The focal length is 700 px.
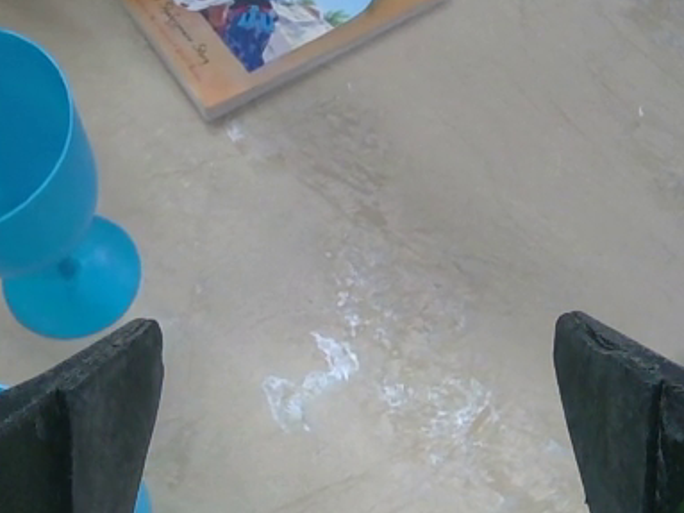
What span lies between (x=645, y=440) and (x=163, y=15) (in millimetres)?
431

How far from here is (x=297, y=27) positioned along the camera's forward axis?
464mm

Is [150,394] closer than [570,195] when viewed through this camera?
Yes

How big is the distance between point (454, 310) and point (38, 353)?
9.31 inches

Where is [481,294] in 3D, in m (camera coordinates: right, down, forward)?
(0.085, 0.023, 0.426)

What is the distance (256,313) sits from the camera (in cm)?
40.5

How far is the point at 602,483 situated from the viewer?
0.119m

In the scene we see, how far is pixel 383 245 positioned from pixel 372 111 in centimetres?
9.4

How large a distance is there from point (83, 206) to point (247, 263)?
14.8 centimetres

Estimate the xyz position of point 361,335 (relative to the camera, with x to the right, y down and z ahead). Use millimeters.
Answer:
(12, 46, 409)

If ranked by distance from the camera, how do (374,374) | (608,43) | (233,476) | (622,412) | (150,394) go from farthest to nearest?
(608,43) > (374,374) > (233,476) > (150,394) > (622,412)

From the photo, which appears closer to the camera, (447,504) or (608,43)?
(447,504)

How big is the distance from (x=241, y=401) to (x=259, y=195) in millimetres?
124

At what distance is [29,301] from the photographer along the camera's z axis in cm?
38.8

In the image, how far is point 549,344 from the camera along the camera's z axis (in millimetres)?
420

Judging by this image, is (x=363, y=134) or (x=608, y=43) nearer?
(x=363, y=134)

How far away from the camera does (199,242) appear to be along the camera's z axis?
41.6cm

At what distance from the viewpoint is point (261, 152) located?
1.447 ft

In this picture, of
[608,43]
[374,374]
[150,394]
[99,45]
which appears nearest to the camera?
[150,394]

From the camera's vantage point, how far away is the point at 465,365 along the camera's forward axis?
0.410 metres

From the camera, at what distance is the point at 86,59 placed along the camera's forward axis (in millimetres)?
448

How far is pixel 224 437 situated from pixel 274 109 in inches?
8.10

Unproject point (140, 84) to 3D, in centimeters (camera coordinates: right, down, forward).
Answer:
(-12.8, -10.9, 44.7)
